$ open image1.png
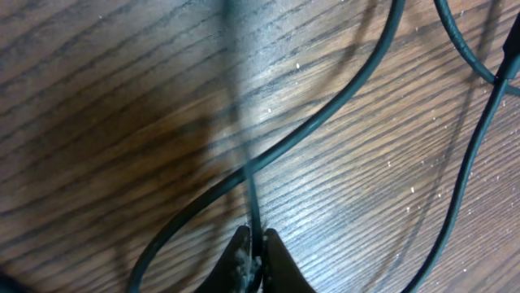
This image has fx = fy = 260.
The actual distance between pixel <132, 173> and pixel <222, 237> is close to 4.3 centimeters.
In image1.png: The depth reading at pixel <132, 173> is 9.2 centimeters.
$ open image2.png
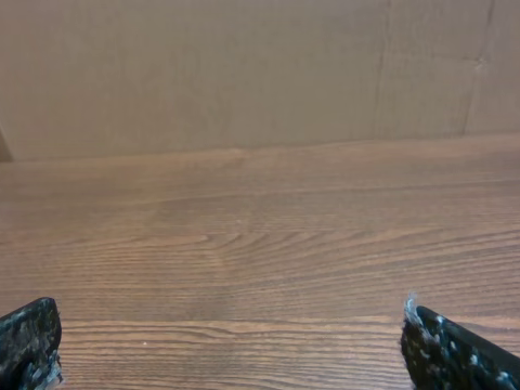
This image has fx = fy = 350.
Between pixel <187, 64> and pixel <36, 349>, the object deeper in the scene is pixel <187, 64>.
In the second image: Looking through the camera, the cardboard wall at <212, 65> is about 55.8 centimeters away.
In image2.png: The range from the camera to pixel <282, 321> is 29.7 centimeters.
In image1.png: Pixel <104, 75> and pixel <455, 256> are 19.9 centimeters apart.
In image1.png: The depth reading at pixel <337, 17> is 9.7 centimeters.
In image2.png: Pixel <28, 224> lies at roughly 44.8 centimeters from the camera.
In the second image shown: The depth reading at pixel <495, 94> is 58.0 centimeters.
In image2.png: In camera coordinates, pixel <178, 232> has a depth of 41.4 centimeters.
